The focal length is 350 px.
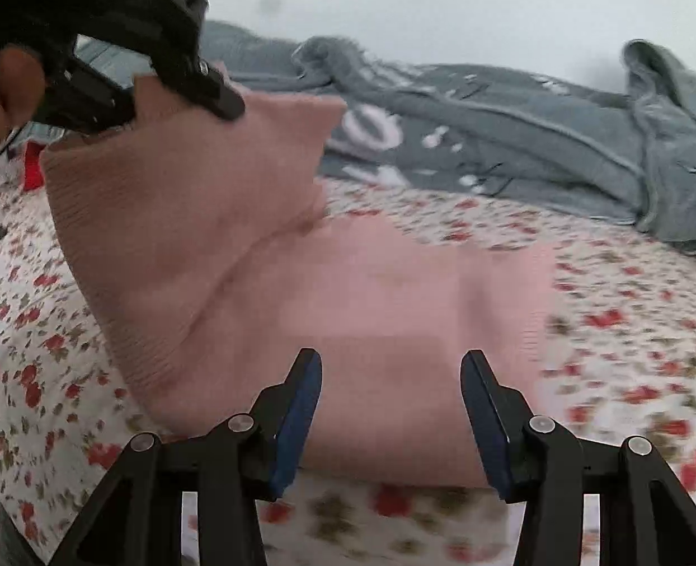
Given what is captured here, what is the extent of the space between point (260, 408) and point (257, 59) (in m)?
0.66

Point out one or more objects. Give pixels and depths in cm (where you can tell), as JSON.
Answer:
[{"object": "pink ribbed knit garment", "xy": [385, 313]}, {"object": "flowered bed sheet", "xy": [692, 347]}, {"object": "crumpled grey blanket", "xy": [525, 140], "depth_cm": 42.3}]

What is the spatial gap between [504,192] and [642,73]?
15.51 inches

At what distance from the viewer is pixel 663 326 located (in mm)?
211

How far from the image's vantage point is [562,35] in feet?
1.77

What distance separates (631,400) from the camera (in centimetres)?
15.4

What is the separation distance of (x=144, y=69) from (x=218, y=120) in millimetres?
600

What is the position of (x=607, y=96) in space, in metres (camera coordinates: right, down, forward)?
(0.584, -0.431, 0.538)

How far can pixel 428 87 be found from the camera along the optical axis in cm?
49.5

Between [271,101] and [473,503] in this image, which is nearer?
[473,503]

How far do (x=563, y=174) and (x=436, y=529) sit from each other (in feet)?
1.67

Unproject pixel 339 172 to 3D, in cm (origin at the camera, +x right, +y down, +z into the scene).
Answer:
(-1.6, -17.2, 52.4)

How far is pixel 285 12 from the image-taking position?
27.58 inches

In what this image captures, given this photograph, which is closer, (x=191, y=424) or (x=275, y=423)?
(x=275, y=423)

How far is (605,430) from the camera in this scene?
0.14 m

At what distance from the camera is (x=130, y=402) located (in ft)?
0.56

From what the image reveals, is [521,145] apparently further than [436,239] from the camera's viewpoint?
Yes

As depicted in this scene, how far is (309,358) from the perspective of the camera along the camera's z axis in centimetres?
11.1
